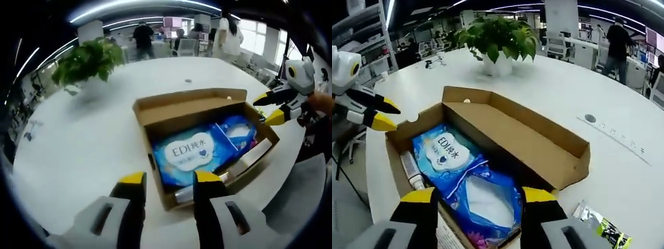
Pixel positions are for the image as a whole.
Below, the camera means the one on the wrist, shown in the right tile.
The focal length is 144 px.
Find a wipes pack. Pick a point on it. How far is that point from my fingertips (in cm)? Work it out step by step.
Where the fingertips would meet: pixel (489, 185), depth ≈ 12.8 cm
Wipes pack: pixel (443, 156), depth ≈ 26.7 cm
Ahead = object depth - fingertip depth = 26.7 - 12.8 = 13.9 cm
Right of the fingertips ≈ -7.7 cm
Down from the fingertips ≈ 0.1 cm
Total distance = sqrt(ahead^2 + right^2 + down^2) = sqrt(13.9^2 + (-7.7)^2 + 0.1^2) = 15.9 cm
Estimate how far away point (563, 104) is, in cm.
40.4
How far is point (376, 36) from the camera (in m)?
2.139
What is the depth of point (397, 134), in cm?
28.1
